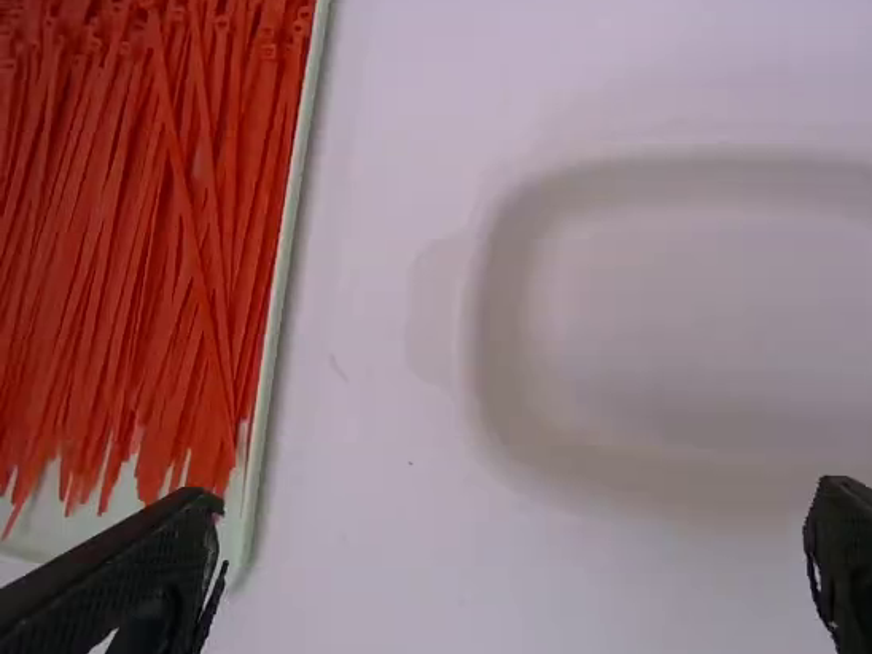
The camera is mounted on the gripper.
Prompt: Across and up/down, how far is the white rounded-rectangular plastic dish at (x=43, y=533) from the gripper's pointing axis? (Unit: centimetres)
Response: Left by 26.6 cm / down by 20.3 cm.

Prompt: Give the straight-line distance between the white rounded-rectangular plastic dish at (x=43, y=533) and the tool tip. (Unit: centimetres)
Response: 38.1 cm.

